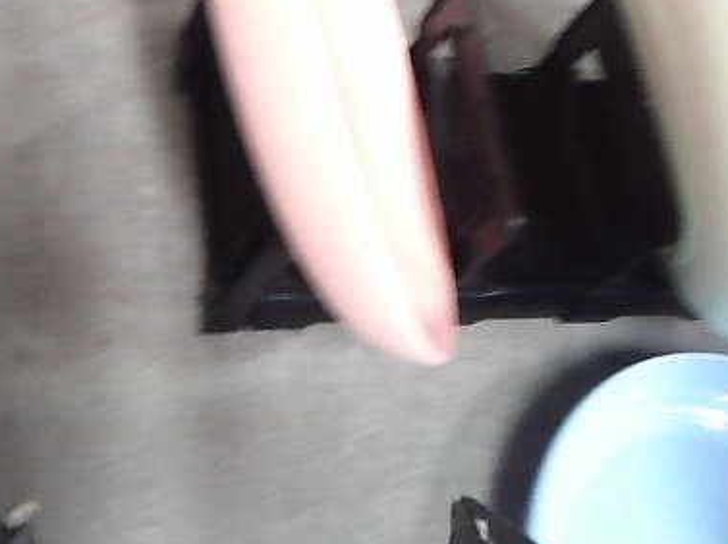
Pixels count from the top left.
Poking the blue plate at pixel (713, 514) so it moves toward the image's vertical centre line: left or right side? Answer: right
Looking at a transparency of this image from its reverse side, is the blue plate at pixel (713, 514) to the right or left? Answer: left
